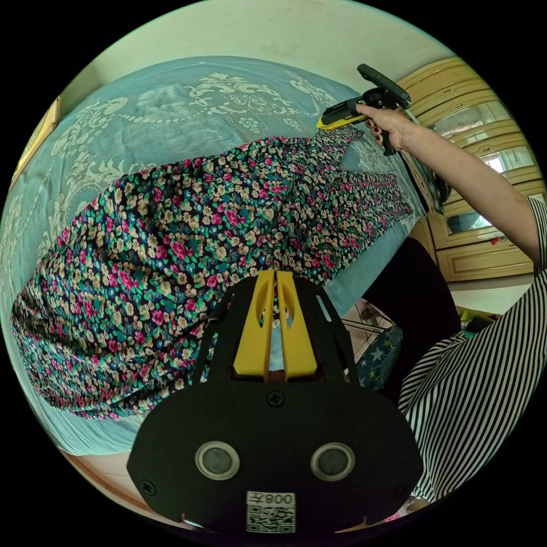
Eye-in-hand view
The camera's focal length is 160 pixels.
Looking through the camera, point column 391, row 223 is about 379 millimeters away.
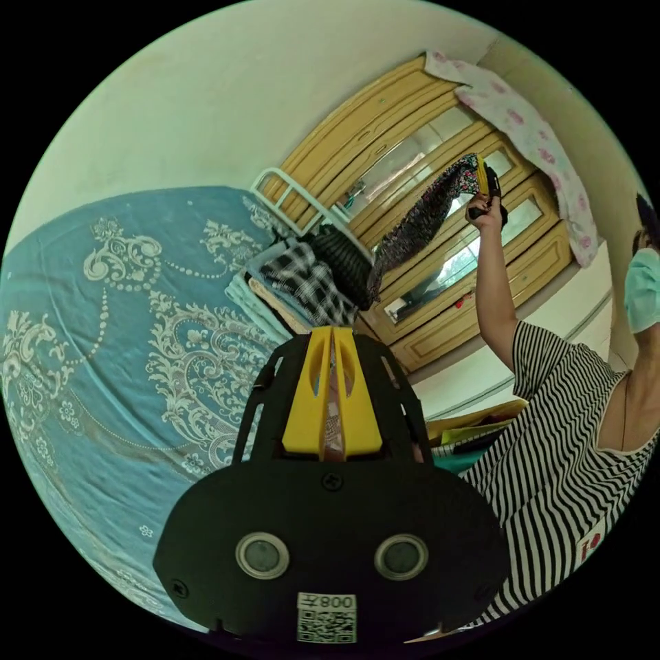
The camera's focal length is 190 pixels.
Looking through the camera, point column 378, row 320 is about 1616 millimeters away.
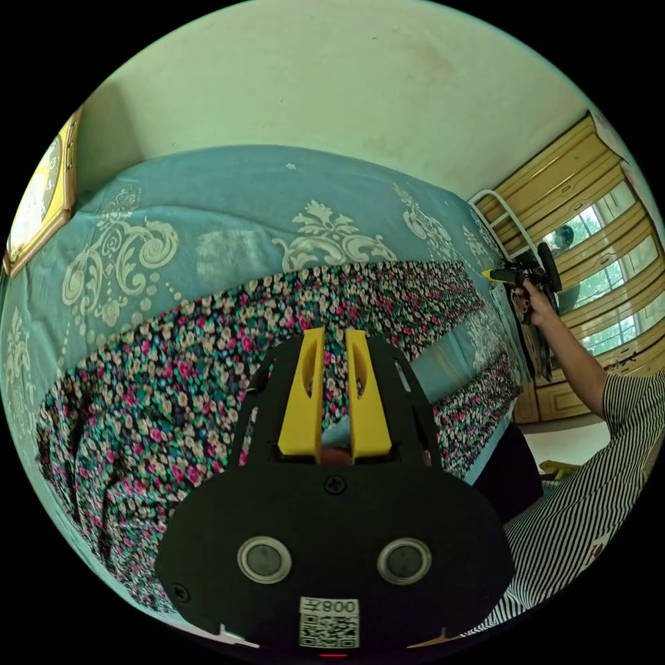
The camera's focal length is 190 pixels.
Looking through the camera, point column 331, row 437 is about 238 millimeters away.
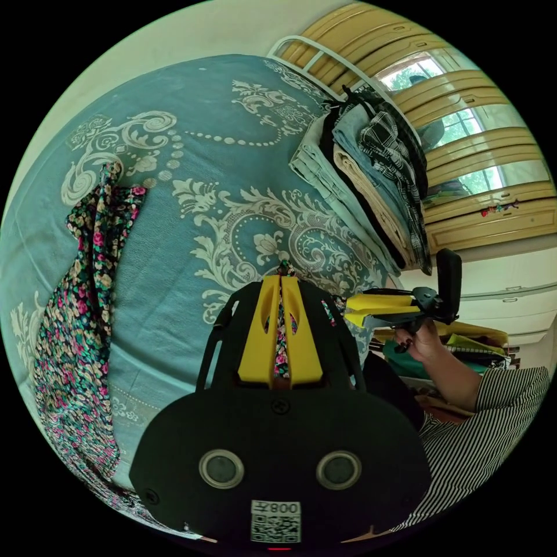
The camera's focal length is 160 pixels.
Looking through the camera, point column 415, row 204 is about 253 millimeters away.
